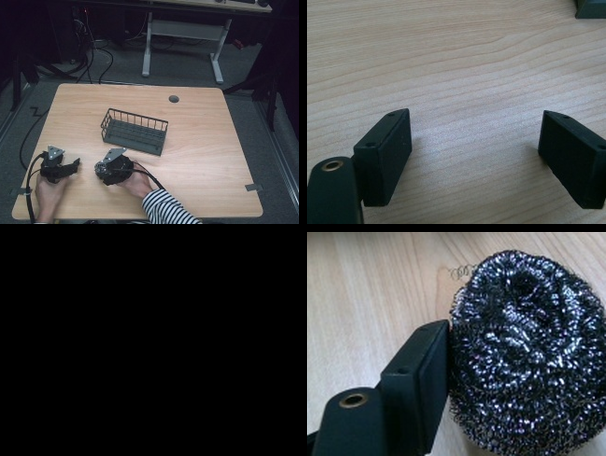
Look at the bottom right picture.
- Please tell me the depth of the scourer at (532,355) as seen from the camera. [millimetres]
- 73mm
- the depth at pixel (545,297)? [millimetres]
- 79mm
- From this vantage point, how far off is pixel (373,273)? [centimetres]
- 16.6cm
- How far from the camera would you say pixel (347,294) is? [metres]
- 0.162m
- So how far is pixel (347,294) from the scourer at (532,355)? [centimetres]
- 11.7cm
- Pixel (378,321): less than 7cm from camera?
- no
